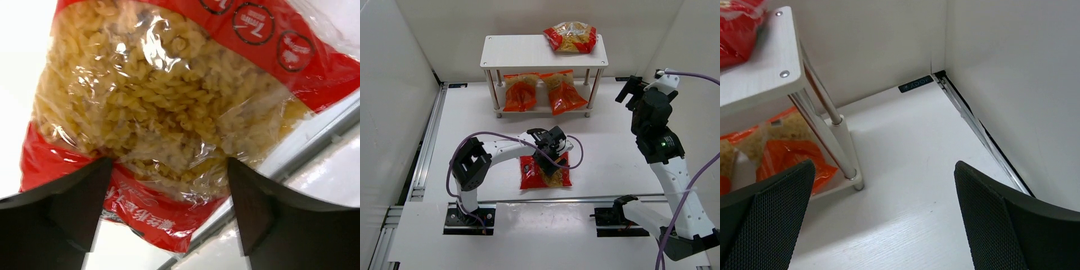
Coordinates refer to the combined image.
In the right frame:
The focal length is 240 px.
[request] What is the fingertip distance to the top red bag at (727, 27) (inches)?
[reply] 10.8 inches.
